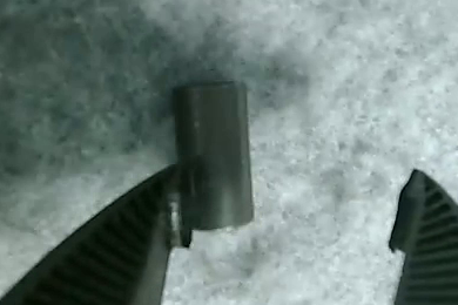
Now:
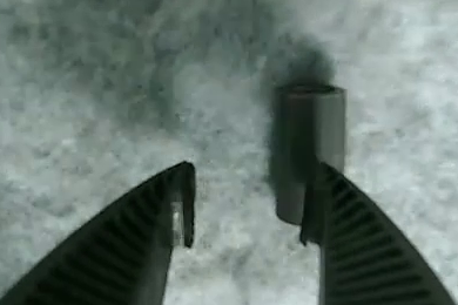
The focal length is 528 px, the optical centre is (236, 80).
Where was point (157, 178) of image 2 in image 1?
on the gripper
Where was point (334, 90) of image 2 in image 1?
moved
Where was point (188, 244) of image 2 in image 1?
on the gripper
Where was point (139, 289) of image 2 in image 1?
on the gripper
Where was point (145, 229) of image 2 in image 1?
on the gripper
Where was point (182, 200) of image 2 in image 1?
on the gripper
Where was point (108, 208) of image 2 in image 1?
on the gripper
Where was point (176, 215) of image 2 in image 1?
on the gripper
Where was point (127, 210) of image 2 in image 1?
on the gripper
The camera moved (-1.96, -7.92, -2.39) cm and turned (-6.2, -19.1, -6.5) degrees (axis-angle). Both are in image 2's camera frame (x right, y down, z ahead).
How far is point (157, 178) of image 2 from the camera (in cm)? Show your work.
Match in image 1: it moves with the camera, so can't triangulate
Depth ≈ 11.7 cm
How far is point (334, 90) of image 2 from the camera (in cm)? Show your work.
Match in image 1: it moved, so can't triangulate
Depth ≈ 13.4 cm
